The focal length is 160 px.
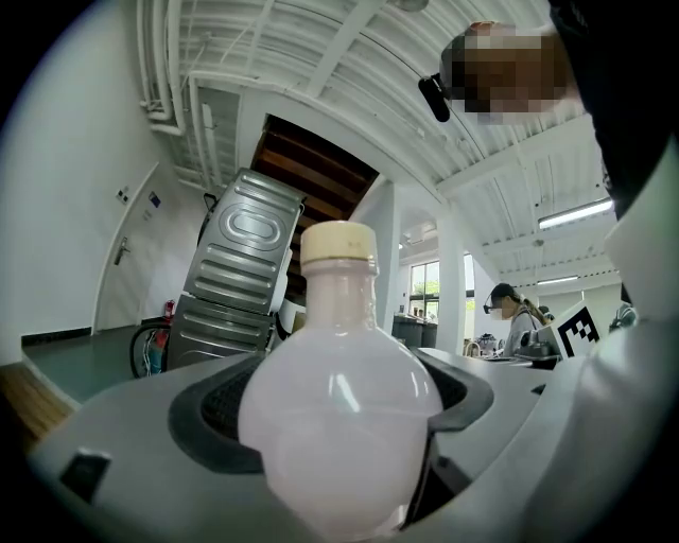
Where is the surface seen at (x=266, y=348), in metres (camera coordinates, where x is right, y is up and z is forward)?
(-0.402, -0.419, 0.791)

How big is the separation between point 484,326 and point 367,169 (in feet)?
19.376

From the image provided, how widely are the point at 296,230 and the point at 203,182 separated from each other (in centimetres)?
166.9

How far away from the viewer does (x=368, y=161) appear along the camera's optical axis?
135.4cm

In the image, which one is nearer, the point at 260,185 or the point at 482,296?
the point at 260,185

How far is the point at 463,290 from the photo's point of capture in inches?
58.34

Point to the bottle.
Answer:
(340,408)

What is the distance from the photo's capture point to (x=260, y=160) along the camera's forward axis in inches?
52.46

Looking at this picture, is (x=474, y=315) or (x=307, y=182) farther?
(x=474, y=315)

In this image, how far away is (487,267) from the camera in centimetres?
271.5

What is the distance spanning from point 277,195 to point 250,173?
23.4 centimetres

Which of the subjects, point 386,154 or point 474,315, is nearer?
point 386,154

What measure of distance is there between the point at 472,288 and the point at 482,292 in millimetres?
367

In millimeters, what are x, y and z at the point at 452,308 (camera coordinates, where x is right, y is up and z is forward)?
(1172, -370, 1448)

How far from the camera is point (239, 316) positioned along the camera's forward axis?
73.4 cm

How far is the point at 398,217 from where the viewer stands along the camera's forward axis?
1.437 m

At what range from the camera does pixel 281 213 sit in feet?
3.045

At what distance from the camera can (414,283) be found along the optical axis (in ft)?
15.850
